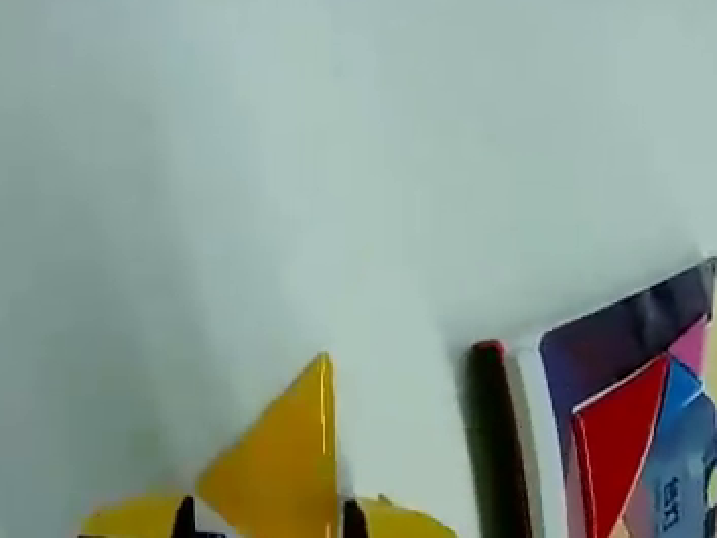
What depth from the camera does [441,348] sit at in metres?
0.135

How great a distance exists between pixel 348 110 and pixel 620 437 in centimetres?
15.0

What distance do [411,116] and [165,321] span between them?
0.369ft

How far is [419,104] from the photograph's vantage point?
15.6 cm

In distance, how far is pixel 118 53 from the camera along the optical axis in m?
0.137

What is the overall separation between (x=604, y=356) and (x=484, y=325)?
4.5 cm

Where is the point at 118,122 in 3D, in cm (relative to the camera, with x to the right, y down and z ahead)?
(-8.3, -5.5, 13.0)

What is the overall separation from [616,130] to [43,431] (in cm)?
27.3

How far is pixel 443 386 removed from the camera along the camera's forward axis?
132 mm

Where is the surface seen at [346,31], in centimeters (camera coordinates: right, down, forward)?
(-0.1, -9.8, 15.9)

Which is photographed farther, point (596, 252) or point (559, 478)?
point (596, 252)

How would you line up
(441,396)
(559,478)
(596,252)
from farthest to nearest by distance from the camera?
(596,252), (441,396), (559,478)

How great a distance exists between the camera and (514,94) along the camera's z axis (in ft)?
0.555

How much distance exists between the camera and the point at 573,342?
0.414 feet

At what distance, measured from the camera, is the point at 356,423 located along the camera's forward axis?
0.124 metres

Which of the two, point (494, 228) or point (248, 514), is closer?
point (248, 514)

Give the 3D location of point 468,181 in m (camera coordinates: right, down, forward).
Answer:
(0.041, -0.032, 0.152)

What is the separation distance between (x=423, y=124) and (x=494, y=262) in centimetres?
5.6

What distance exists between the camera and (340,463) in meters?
0.120

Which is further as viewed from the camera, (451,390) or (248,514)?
(451,390)

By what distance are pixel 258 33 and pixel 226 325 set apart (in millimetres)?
116

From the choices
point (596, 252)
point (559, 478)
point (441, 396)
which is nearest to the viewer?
point (559, 478)

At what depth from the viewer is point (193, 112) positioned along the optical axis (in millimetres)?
137
